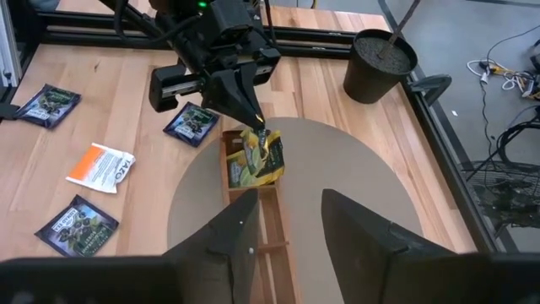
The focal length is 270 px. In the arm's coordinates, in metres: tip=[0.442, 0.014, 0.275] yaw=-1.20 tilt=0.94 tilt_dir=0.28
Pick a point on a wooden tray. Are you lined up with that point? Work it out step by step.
Wooden tray: at (274, 290)
Spot straight below the gripper: (246, 289)
Offset right in the image ≈ 0.035 m
Offset up in the image ≈ -0.001 m
Image right, in the arm's axes = (cos(yaw), sin(yaw)) = (cos(-1.20), sin(-1.20)) = (0.362, -0.932)
Image up, in the arm's axes = (-sin(yaw), cos(yaw)) = (0.932, 0.362)
Move = offset right * image right + offset up * image up = 0.035 * (0.362, -0.932) + (-0.001) * (0.932, 0.362) = (0.012, -0.033) m
New position = tip + move = (0.442, 0.014) + (0.012, -0.033) = (0.454, -0.019) m
Distance to move = sqrt(0.012^2 + (-0.033)^2) = 0.035 m
Lined up (within 0.02 m)? 0.035 >= 0.02, so no
